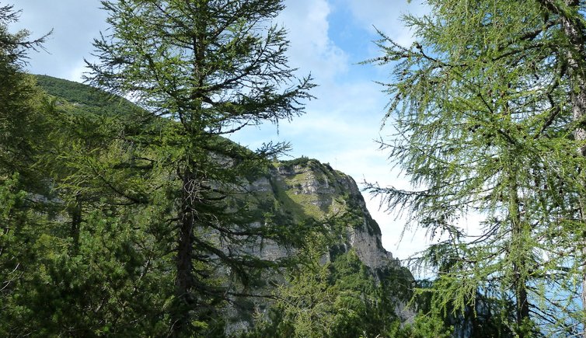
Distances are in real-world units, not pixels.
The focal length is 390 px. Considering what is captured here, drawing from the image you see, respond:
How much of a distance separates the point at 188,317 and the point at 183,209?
6.29 feet

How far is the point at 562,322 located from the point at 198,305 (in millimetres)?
5411

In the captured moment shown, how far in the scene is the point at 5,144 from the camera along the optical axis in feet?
36.3

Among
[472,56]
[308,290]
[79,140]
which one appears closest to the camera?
[472,56]

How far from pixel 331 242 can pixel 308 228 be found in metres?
0.69

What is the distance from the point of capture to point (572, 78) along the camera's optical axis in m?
4.37

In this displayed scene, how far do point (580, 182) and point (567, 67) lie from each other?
1.52 meters

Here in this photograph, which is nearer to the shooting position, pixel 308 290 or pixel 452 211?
pixel 452 211

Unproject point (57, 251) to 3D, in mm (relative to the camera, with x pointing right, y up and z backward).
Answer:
(-3185, -1112, -5320)

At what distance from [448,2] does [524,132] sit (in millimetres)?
2483

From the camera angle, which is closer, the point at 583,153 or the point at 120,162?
the point at 583,153

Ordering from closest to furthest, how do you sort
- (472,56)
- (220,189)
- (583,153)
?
(583,153) < (472,56) < (220,189)

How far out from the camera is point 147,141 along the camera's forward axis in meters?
7.09

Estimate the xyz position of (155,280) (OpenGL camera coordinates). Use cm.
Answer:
(-168, -136, -483)

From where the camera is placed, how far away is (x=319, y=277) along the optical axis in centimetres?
2292

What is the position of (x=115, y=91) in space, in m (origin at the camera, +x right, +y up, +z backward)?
(-3.53, 1.55, -7.84)

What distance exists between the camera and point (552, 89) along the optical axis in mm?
4348

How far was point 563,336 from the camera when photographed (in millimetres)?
4141

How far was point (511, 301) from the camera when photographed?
6203 millimetres

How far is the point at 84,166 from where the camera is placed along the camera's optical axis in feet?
20.2

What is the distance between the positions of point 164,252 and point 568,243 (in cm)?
455

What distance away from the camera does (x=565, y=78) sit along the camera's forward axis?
4.61 meters

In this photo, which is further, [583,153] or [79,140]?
[79,140]
